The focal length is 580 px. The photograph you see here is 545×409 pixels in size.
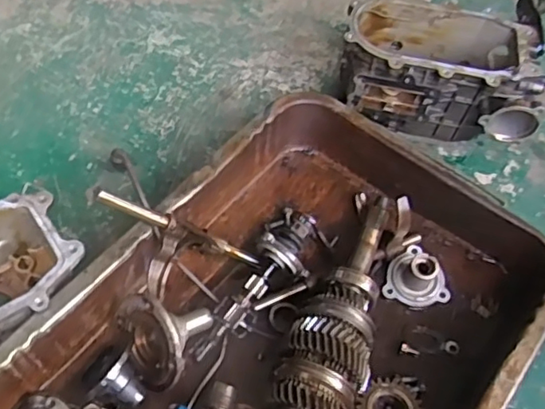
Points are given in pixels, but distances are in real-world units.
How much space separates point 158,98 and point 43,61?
20.9 centimetres

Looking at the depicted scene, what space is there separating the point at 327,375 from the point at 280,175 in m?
0.30

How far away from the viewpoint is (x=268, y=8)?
107.9 centimetres

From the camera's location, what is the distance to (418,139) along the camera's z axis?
92.5cm

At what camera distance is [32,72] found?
936 millimetres

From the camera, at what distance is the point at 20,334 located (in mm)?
605

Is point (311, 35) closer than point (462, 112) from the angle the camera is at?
No

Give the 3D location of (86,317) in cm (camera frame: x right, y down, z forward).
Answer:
(-22.4, 13.6, 69.1)

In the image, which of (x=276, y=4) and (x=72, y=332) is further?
(x=276, y=4)

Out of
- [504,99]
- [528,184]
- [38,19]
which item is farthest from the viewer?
[38,19]

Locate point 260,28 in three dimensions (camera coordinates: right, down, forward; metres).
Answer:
(-0.023, -0.318, 1.046)

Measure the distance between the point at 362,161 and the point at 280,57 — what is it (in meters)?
0.29

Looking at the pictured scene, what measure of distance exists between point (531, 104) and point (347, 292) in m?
0.36

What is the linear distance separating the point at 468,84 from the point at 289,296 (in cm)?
39.7

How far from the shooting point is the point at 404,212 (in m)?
0.75

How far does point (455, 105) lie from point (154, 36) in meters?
0.52

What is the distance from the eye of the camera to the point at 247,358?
2.283 feet

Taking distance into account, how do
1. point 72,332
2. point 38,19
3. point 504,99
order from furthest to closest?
point 38,19 > point 504,99 > point 72,332

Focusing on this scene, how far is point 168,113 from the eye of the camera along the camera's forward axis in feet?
3.02

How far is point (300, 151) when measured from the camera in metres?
0.84

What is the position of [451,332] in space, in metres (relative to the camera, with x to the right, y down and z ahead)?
(0.226, 0.163, 0.760)

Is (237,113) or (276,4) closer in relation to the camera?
(237,113)

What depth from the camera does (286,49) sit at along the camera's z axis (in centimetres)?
102.5
